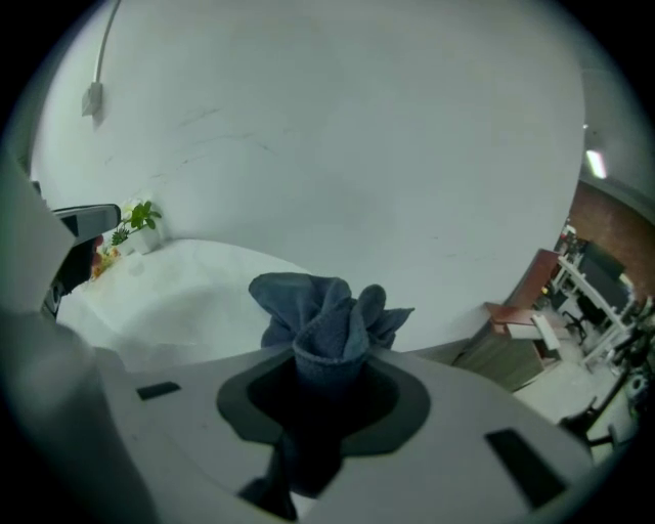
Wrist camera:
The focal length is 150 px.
**Question:** Say the depth of the surface at (x=424, y=305). Measure in mm. Roughly is fine. Answer in JSON.
**Answer:** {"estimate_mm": 479}

**Question:** the depth at the surface at (x=323, y=228) in mm? Roughly is fine. Answer in JSON.
**Answer:** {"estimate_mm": 322}

**Question:** Please tell me the depth of the surface at (x=408, y=207) as seen from the camera. Measure in mm. Roughly is fine. Answer in JSON.
**Answer:** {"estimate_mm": 295}

